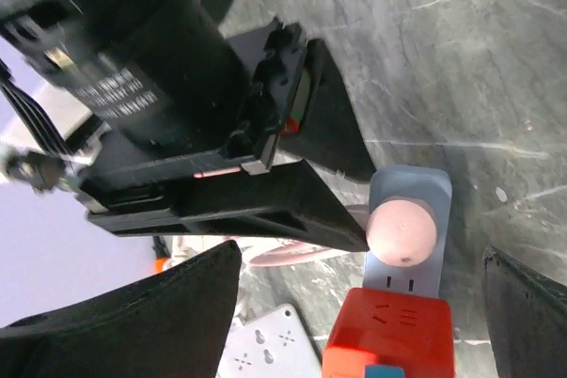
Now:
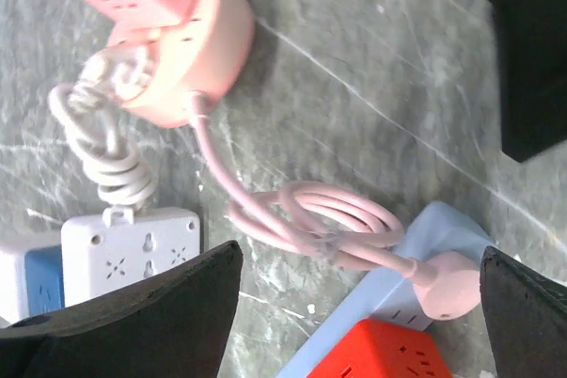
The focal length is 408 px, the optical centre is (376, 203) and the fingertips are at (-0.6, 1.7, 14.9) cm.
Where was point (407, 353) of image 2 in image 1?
[388, 309]
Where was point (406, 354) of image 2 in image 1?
[386, 309]
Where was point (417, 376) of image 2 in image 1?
[384, 324]
